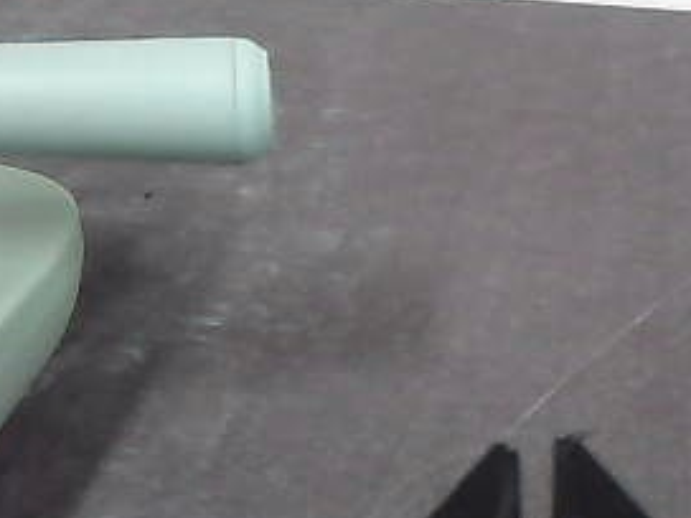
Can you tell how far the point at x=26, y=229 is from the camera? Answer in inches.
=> 13.6 in
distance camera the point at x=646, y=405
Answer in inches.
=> 14.2 in
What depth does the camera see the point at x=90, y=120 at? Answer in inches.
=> 11.2 in
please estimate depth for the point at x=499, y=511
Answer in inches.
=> 4.1 in
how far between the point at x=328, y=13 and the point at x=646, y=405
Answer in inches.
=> 15.5 in
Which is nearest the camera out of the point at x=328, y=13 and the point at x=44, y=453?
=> the point at x=44, y=453
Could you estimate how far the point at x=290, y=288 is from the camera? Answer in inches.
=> 16.7 in
